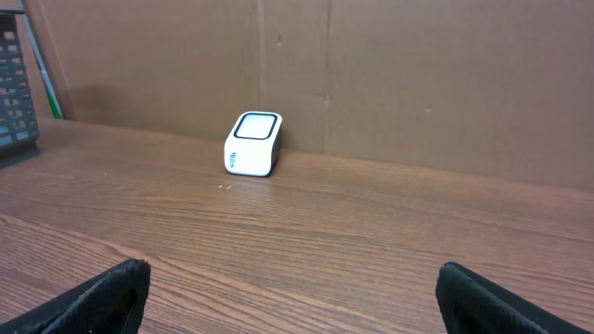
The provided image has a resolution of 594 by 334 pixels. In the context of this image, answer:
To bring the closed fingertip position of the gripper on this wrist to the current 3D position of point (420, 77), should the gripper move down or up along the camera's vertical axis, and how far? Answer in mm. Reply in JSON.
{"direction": "up", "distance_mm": 192}

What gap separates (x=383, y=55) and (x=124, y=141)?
614mm

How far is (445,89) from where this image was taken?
0.529 meters

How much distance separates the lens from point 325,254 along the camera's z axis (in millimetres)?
371

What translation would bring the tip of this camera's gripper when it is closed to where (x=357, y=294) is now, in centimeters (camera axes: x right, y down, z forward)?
(6.7, 10.1, 22.0)

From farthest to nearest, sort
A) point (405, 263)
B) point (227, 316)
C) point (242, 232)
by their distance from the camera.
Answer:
point (242, 232) → point (405, 263) → point (227, 316)

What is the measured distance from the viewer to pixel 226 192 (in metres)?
0.507

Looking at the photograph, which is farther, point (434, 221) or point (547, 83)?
point (547, 83)

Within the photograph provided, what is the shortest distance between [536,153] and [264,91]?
1.715 ft

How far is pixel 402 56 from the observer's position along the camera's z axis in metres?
0.531

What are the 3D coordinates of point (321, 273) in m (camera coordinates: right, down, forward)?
(0.031, 0.122, 0.342)

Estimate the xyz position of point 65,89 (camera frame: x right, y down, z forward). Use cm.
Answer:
(-66.8, -22.2, 87.0)

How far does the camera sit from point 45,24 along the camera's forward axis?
0.798 metres

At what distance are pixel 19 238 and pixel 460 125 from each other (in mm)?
702

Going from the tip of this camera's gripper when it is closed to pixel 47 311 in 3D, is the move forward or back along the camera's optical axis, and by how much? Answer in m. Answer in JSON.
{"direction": "back", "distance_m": 0.033}

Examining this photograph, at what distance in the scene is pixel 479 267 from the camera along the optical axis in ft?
1.150

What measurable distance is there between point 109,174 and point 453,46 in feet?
2.142

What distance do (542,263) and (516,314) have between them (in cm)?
39.8

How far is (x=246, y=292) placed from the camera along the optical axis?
31.7 cm

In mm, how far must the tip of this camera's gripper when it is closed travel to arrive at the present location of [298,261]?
277

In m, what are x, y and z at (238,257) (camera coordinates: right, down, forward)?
(-0.067, 0.111, 0.365)

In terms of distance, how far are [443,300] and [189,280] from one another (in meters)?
0.302

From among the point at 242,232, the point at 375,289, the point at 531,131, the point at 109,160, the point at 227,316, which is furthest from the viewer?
the point at 109,160

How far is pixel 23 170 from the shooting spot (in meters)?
0.576

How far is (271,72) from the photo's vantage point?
62.7 cm

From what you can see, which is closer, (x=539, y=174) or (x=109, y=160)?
(x=539, y=174)

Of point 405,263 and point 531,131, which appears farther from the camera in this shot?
point 531,131
